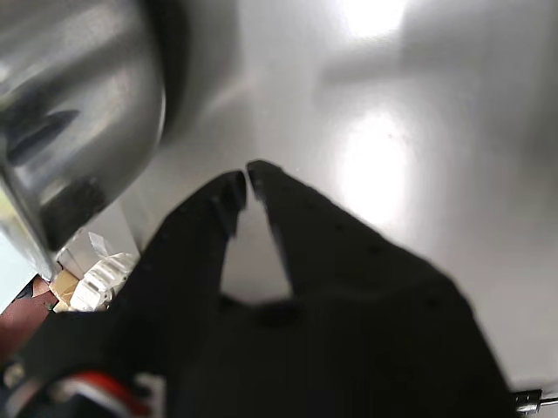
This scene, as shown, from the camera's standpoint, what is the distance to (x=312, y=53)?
0.129m

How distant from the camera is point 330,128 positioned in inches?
5.80

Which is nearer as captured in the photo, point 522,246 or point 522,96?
point 522,96

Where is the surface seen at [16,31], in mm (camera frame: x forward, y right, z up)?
(85, -83, 59)

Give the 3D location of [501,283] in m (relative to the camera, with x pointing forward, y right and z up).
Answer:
(0.141, 0.106, -0.033)

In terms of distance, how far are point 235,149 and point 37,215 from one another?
10.2 cm

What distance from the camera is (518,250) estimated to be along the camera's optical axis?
12.7 cm

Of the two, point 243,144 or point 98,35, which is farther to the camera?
point 243,144

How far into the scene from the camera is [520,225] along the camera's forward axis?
12.0 centimetres

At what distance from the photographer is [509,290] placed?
14.0 cm

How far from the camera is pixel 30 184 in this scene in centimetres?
10.6

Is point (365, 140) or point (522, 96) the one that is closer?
point (522, 96)

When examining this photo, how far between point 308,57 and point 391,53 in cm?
3.3

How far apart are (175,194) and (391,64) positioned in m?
0.168

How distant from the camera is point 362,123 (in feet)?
0.451

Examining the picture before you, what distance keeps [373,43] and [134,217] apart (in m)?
0.248

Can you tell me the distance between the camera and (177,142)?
20.5 centimetres
